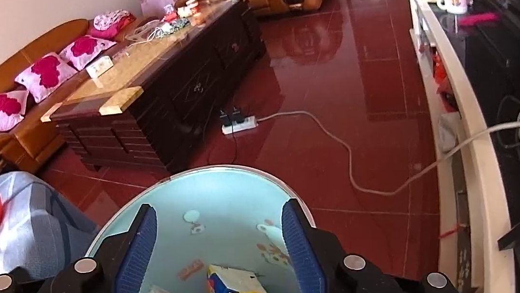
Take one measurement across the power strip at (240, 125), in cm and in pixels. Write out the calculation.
Real span: about 17.1 cm
Edges: (222, 131), (256, 120)
Span in the image = sqrt((256 - 222)^2 + (131 - 120)^2) = 36 px
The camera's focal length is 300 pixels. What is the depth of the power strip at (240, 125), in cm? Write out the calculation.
Distance from the camera = focal length * real span / span in the image = 300 * 17.1 / 36 = 142.5 cm
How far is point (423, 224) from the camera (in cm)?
67.0
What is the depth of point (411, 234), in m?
0.668
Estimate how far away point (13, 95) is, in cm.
205.5
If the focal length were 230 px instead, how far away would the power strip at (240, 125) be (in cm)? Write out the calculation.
Distance from the camera = focal length * real span / span in the image = 230 * 17.1 / 36 = 109.3 cm
